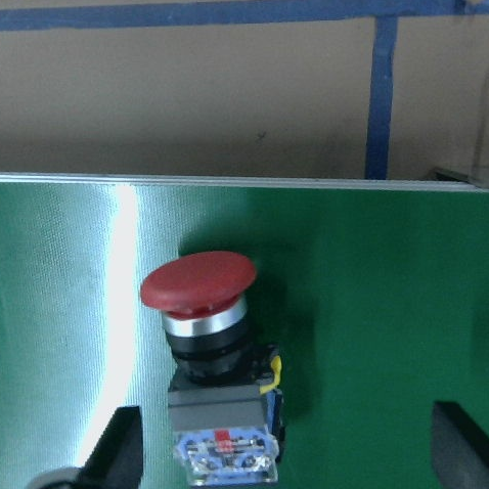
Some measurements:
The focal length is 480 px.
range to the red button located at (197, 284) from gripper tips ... 5.4 cm.
